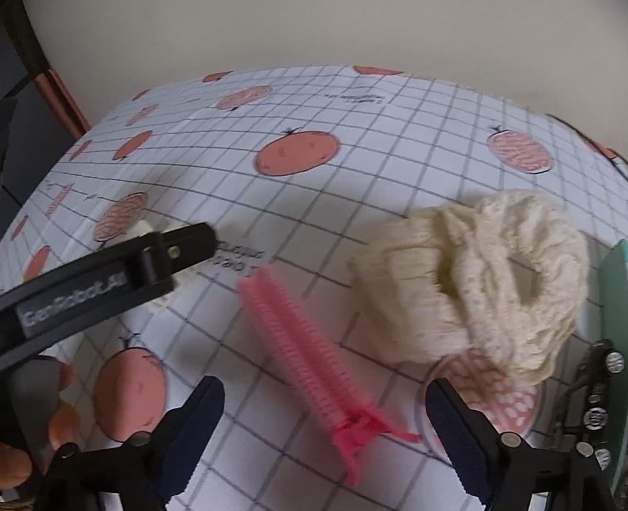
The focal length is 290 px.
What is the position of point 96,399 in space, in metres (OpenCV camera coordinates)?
(-0.150, 0.089, 0.136)

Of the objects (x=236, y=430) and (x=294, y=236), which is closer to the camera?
(x=236, y=430)

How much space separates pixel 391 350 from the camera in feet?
0.377

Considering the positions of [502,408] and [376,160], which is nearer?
[502,408]

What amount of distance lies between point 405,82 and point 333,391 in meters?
0.337

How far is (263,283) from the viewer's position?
14.7 centimetres

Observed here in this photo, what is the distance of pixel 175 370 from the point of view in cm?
14.0

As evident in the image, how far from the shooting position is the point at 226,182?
0.225 meters

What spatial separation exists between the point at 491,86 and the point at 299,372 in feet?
1.307

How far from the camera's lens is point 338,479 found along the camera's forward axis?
97mm

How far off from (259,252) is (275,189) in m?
0.056

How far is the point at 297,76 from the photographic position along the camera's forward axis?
1.132ft

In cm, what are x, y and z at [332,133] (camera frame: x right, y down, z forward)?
(1.5, -10.8, 24.0)

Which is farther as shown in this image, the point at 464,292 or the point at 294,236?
the point at 294,236

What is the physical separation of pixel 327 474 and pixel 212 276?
129 mm

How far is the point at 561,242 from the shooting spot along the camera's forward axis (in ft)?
0.316

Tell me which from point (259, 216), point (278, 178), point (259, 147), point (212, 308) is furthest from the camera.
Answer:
point (259, 147)

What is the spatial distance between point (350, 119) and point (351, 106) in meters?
0.029

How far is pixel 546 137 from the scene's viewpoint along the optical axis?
210 millimetres

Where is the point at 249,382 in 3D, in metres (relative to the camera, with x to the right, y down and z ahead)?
(-0.032, 0.061, 0.130)

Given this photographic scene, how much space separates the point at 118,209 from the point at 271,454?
10.67 inches

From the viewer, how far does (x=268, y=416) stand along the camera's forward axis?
119mm

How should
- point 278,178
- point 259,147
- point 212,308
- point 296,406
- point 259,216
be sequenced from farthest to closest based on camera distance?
1. point 259,147
2. point 278,178
3. point 259,216
4. point 212,308
5. point 296,406
